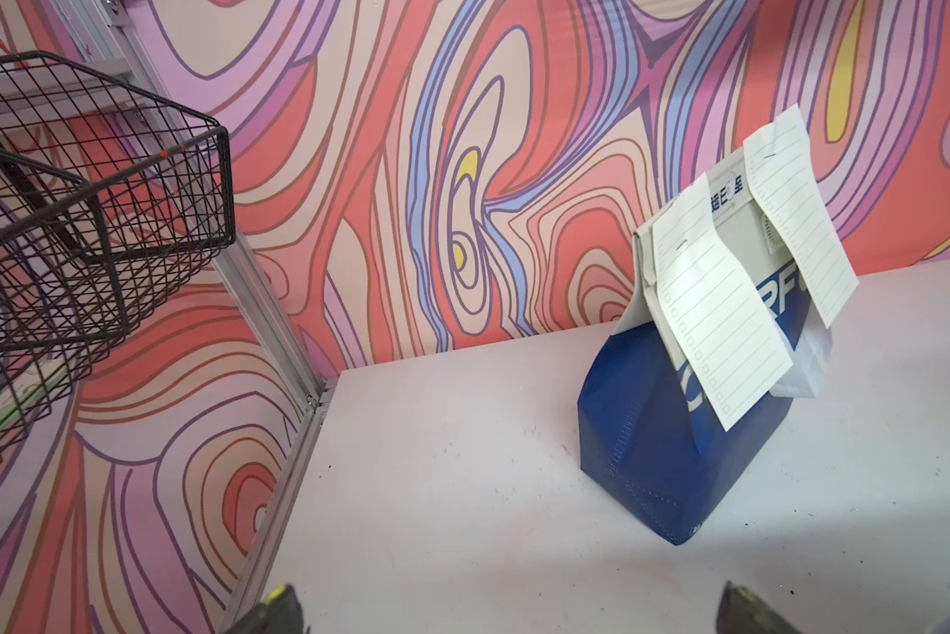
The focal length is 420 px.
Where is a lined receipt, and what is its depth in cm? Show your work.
Pixel: (785, 190)
Edge pixels: (767, 125), (833, 321)
Apparent span = sqrt((833 - 767)^2 + (321 - 125)^2) = 207 px
Physical span ≈ 14.0 cm
Depth = focal length * physical span / apparent span = 420 * 14.0 / 207 = 28.4 cm
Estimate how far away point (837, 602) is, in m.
0.32
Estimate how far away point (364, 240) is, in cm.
54.0
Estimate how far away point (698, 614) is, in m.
0.33
